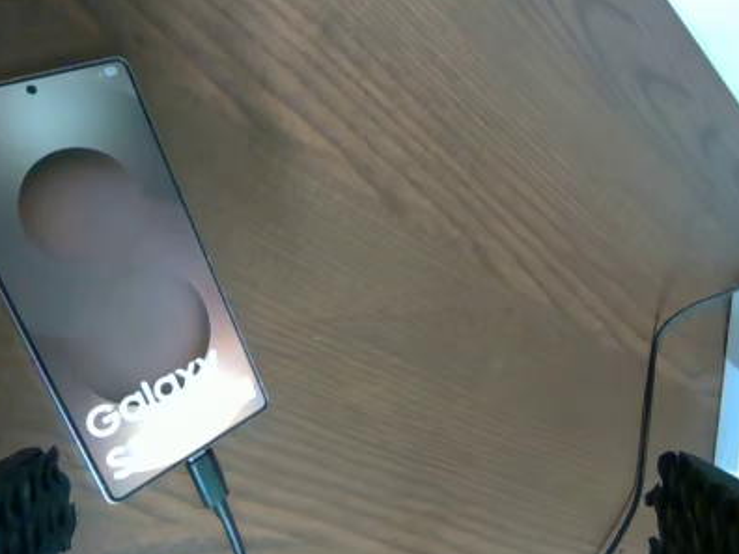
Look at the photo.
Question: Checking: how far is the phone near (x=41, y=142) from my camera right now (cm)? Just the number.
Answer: 22.3

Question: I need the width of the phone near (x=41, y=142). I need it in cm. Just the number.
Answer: 7.6

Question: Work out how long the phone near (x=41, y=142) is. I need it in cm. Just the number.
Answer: 15.9

